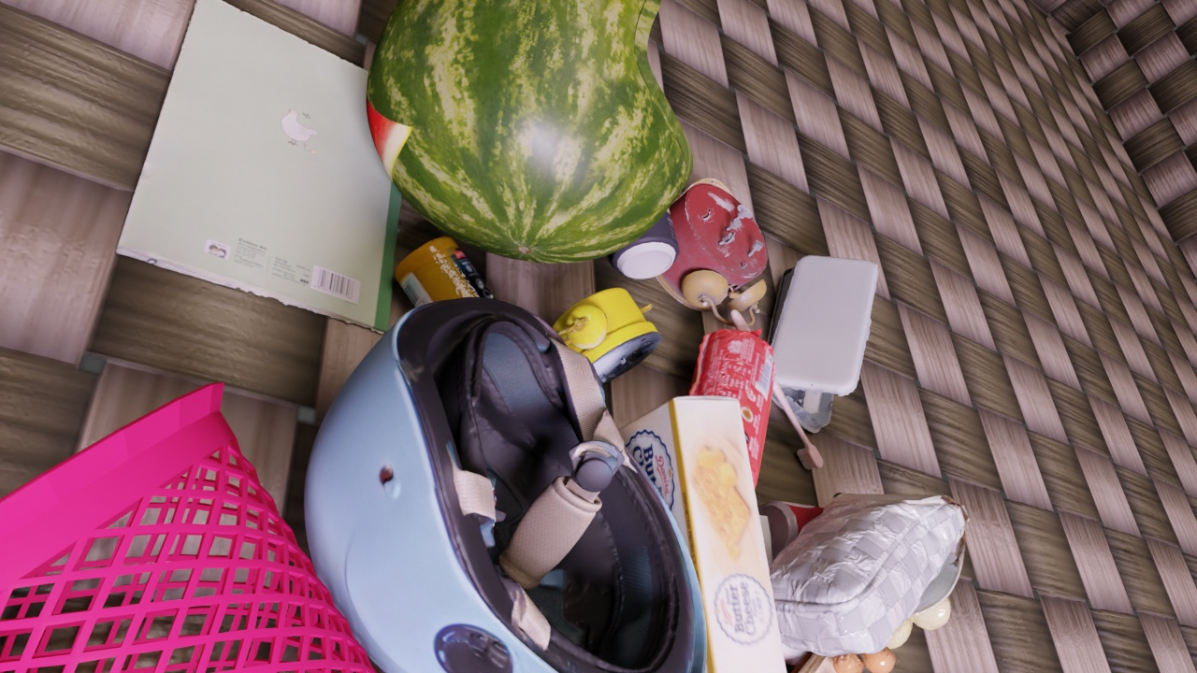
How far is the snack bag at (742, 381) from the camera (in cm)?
75.8
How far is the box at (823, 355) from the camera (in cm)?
90.6
